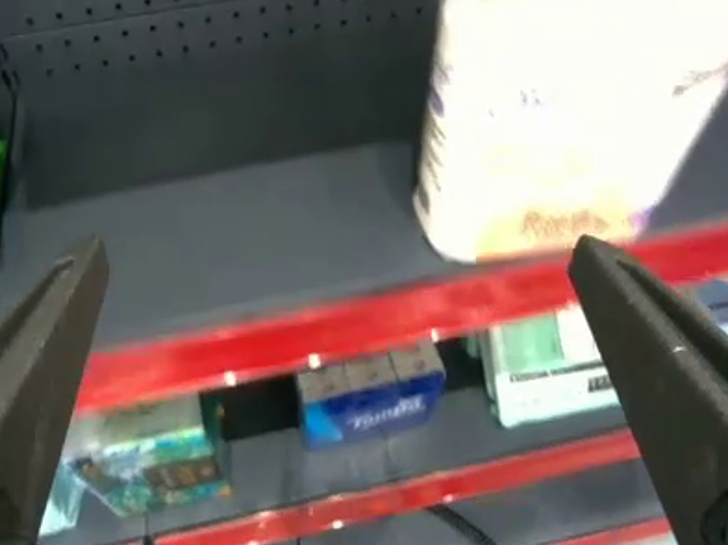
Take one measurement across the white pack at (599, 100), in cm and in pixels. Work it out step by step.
True size ≈ 15.7 cm
Edges: (426, 100), (719, 100)
Size in pixels = 719 − 426 = 293 px
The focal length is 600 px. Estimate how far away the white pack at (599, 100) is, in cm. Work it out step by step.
Distance = focal length × true size / size in pixels = 600 × 15.7 / 293 = 32.2 cm
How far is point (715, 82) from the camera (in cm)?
31.1
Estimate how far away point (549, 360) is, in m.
0.74
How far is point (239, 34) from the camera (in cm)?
55.4
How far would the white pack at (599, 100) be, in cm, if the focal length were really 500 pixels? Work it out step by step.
Distance = focal length × true size / size in pixels = 500 × 15.7 / 293 = 26.8 cm
